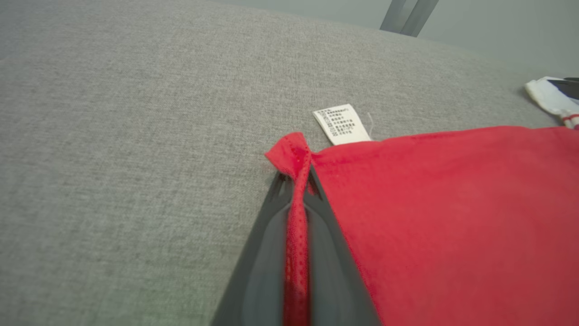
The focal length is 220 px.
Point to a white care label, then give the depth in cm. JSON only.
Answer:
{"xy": [343, 126], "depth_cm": 12.8}

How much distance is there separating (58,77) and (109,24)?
69 mm

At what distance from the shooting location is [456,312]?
0.079 m

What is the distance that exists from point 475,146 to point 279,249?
0.137 meters

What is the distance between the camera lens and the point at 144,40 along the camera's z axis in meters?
0.156

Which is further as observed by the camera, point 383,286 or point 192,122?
point 192,122

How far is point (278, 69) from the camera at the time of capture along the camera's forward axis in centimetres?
15.4

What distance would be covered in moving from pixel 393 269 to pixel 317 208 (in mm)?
42

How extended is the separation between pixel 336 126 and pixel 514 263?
0.103m

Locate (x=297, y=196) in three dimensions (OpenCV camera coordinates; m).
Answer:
(0.003, 0.015, 0.078)

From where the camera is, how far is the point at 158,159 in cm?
10.3

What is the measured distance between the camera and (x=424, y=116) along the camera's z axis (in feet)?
0.477

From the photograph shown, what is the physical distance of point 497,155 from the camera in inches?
5.04

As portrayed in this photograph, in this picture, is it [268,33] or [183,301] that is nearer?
[183,301]

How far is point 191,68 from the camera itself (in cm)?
14.3

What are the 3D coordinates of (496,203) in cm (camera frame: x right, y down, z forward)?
(10.5, 2.6, 10.8)

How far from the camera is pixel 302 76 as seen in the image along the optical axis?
15.3cm

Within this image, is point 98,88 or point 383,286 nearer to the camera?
point 383,286
